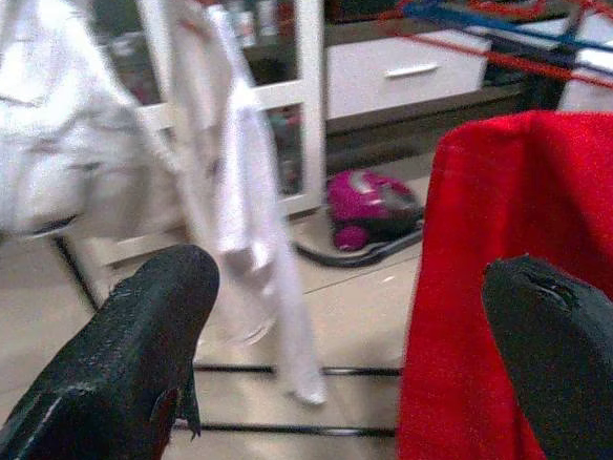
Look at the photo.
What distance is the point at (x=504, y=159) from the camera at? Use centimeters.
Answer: 27.9
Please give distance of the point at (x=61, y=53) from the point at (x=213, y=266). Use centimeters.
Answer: 37.1
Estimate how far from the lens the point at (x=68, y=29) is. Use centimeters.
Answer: 37.4
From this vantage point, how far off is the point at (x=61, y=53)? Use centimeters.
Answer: 37.3
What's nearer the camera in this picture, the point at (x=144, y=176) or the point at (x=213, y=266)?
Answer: point at (x=213, y=266)
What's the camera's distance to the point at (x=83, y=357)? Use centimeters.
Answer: 6.0
